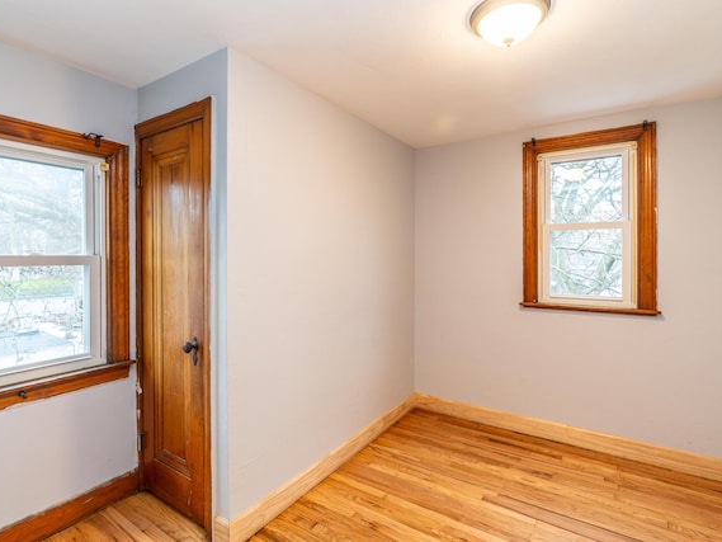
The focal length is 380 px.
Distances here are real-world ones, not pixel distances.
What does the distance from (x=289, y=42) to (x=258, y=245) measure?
3.32 feet

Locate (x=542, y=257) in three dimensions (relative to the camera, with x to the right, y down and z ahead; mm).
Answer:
(1471, -114, 3164)

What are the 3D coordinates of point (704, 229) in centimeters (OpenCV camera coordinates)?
(228, -28, 262)

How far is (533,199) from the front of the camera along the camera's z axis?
3.15 meters

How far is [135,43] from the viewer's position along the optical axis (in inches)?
71.0

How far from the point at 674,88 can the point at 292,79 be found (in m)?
2.35

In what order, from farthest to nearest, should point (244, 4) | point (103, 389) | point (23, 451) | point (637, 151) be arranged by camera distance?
point (637, 151)
point (103, 389)
point (23, 451)
point (244, 4)

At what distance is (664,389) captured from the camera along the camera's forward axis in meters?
2.75

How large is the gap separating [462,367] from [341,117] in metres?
2.37

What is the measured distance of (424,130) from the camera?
3.15 meters

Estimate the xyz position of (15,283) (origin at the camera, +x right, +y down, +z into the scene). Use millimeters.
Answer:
(-1738, 64, 1866)

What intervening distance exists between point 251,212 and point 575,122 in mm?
2575

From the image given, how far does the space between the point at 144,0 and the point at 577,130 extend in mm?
2924

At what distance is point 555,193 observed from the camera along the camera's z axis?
3125 mm

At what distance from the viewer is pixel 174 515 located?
2099 mm

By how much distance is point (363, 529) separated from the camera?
2043 mm

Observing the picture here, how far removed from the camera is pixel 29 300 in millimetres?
1919

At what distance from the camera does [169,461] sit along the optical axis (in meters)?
2.18

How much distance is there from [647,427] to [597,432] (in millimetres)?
323

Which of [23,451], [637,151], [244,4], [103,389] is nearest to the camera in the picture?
[244,4]

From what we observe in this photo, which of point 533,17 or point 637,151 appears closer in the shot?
point 533,17

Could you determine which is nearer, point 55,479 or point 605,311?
point 55,479

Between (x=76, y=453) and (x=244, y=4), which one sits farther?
(x=76, y=453)
